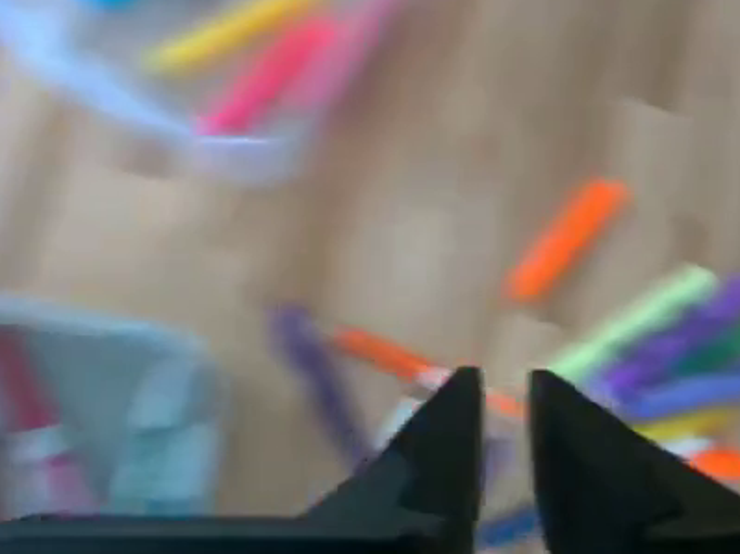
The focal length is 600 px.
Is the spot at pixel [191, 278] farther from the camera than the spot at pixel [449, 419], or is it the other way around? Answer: That would be the spot at pixel [191, 278].
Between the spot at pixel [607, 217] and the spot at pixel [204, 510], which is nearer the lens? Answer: The closer one is the spot at pixel [204, 510].
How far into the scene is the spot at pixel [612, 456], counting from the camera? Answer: It's 0.068 metres away.
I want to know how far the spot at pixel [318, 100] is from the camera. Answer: That's 0.306 metres.
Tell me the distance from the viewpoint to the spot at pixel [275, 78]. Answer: 0.305 metres.
